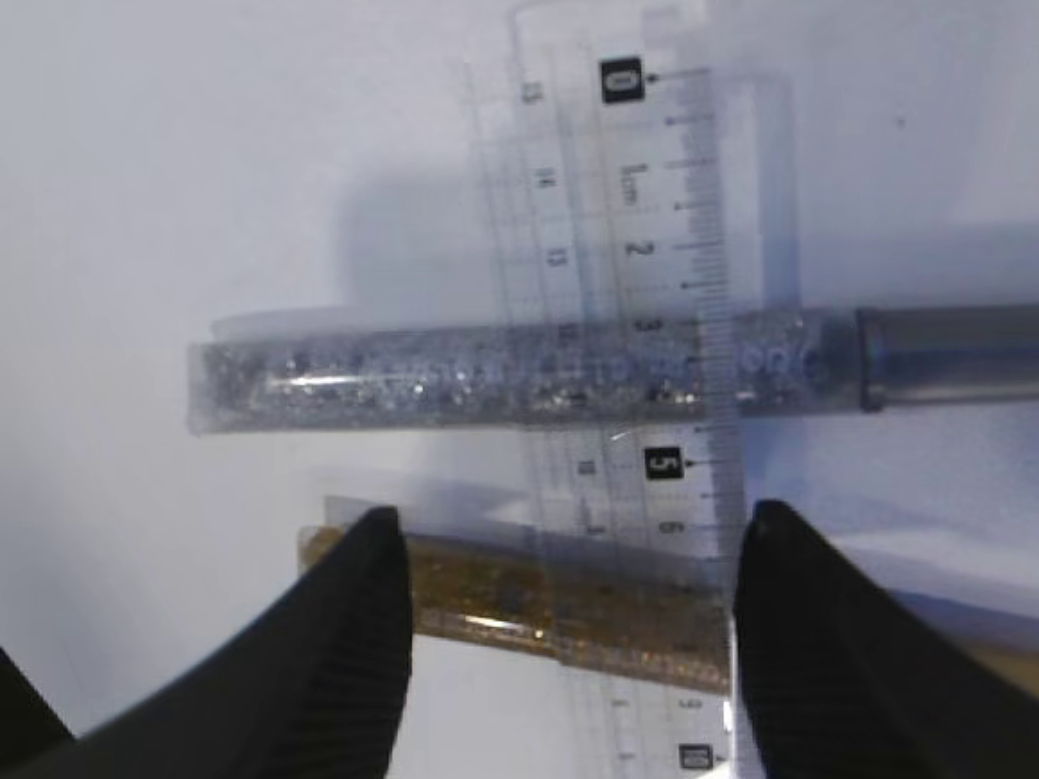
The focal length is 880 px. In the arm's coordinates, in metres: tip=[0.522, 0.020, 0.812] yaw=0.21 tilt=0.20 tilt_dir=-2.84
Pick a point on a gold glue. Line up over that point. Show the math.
Gold glue: pixel (556, 602)
Where the gripper would land: (584, 472)
Error right in the image ≈ -0.004 m
Error up in the image ≈ -0.022 m
Image right, in the arm's axes = (cos(yaw), sin(yaw)) = (cos(0.21), sin(0.21)) = (0.978, 0.208)
Image up, in the arm's axes = (-sin(yaw), cos(yaw)) = (-0.208, 0.978)
Move = error right · image right + error up · image up = -0.004 · (0.978, 0.208) + (-0.022) · (-0.208, 0.978) = (0.001, -0.022) m
New position = tip + move = (0.522, 0.020) + (0.001, -0.022) = (0.523, -0.002) m
Distance to move = √(0.001² + (-0.022)²) = 0.022 m
Lined up before moving (within 0.02 m)? 0.022 ≥ 0.02, so no
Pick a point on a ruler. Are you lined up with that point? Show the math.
Ruler: pixel (672, 396)
Where the gripper would land: (584, 472)
Error right in the image ≈ 0.013 m
Error up in the image ≈ 0.016 m
Image right, in the arm's axes = (cos(yaw), sin(yaw)) = (cos(0.21), sin(0.21)) = (0.978, 0.208)
Image up, in the arm's axes = (-sin(yaw), cos(yaw)) = (-0.208, 0.978)
Move = error right · image right + error up · image up = 0.013 · (0.978, 0.208) + 0.016 · (-0.208, 0.978) = (0.009, 0.018) m
New position = tip + move = (0.522, 0.020) + (0.009, 0.018) = (0.531, 0.038) m
Distance to move = √(0.009² + 0.018²) = 0.02012 m
Lined up (within 0.02 m)? 0.02012 ≥ 0.02, so no
